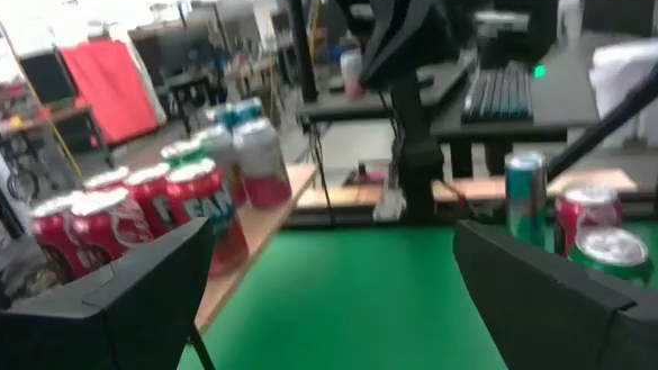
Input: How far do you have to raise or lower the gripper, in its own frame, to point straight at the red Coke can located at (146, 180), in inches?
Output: down: 3.6
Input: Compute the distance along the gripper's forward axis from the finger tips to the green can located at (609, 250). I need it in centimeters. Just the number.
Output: 19.8
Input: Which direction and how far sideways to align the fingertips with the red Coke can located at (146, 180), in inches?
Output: left: 7.1
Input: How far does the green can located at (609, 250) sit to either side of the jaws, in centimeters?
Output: right: 27.9
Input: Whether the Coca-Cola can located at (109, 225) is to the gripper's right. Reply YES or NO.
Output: NO
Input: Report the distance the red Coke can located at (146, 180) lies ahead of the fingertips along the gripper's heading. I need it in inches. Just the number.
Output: 10.8
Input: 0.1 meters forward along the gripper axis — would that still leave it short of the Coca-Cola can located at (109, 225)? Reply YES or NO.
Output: YES
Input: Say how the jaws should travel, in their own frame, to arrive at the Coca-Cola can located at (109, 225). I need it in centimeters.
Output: left: 19.3 / down: 11.1 / forward: 20.8
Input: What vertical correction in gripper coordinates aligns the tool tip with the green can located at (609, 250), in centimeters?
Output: down: 13.1
